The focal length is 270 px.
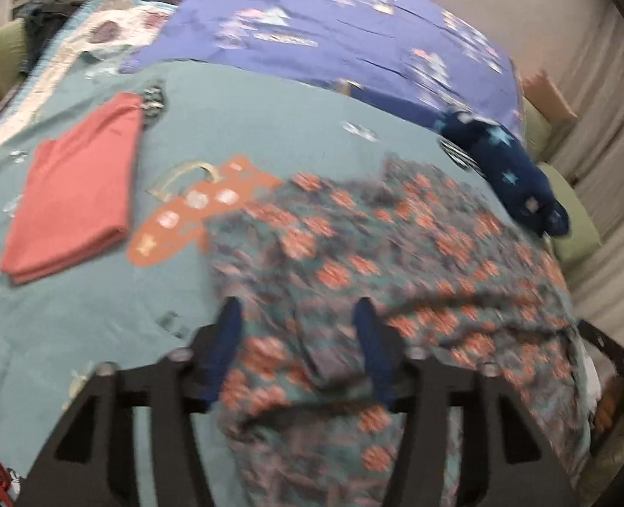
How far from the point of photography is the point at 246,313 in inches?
5.22

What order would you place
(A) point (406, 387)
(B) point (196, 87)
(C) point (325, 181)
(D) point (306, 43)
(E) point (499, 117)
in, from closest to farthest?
(A) point (406, 387) → (C) point (325, 181) → (B) point (196, 87) → (D) point (306, 43) → (E) point (499, 117)

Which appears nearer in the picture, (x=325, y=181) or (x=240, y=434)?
(x=240, y=434)

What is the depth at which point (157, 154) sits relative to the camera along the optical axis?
261 millimetres

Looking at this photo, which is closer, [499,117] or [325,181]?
[325,181]

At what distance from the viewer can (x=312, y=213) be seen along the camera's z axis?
0.608 ft

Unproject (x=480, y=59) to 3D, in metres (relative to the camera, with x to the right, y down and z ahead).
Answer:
(0.766, -0.829, 0.739)

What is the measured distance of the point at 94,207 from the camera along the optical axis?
192 millimetres

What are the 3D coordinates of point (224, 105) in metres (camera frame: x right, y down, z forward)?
(-0.118, -0.203, 0.304)

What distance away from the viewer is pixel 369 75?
56.5cm

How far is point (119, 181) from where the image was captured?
209mm

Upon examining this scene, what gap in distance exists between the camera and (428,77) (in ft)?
2.169

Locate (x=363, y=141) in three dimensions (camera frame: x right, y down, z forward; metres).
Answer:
(0.062, -0.133, 0.288)

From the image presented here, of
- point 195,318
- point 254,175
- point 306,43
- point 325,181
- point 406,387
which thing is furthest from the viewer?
point 306,43

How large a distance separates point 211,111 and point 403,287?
12.46 inches

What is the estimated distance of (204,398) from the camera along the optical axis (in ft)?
0.213

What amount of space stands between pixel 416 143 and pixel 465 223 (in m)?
0.156

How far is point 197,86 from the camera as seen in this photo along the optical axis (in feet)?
1.065

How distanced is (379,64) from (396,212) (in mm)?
638

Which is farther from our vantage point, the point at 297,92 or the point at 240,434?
the point at 297,92

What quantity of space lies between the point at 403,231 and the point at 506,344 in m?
0.149

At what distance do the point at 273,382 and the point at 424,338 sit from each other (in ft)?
0.338

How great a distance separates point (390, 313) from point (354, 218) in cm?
7.8
